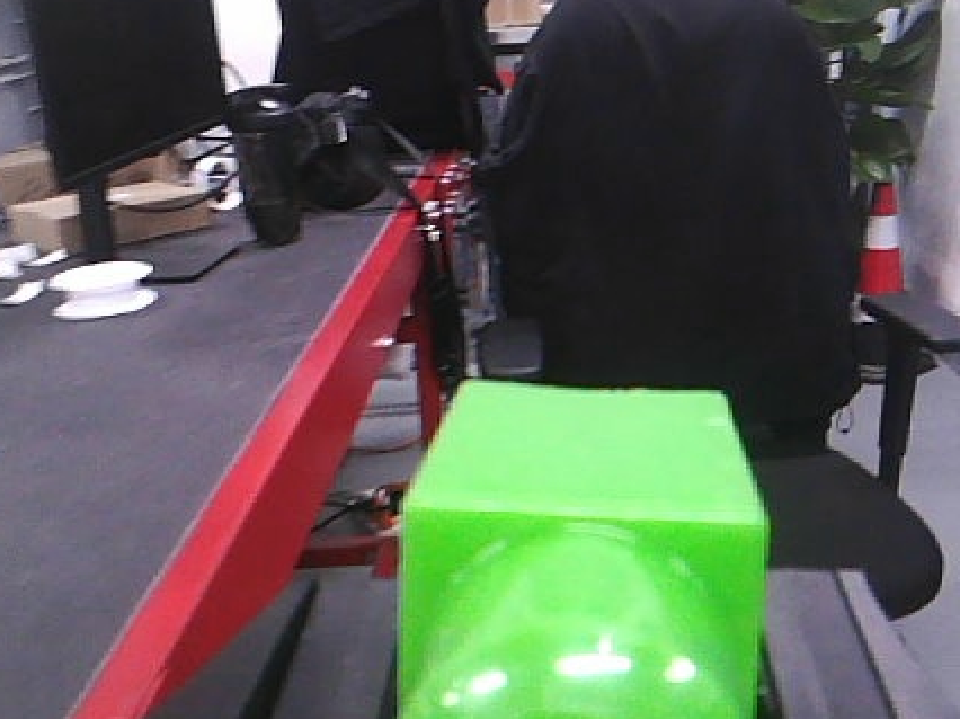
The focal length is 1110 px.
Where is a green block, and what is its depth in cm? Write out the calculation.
Position in the image: (582, 519)
Endpoints: (396, 648), (761, 658)
Size in pixels = sqrt((761 - 396)**2 + (658 - 648)**2) = 365 px
Physical size ~ 3.0 cm
Depth = focal length * physical size / size in pixels = 1110 * 3.0 / 365 = 9.1 cm
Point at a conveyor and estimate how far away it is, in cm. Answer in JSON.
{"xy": [41, 494], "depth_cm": 83.6}
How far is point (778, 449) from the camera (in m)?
1.74
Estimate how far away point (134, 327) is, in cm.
120.8
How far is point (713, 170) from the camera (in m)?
1.67
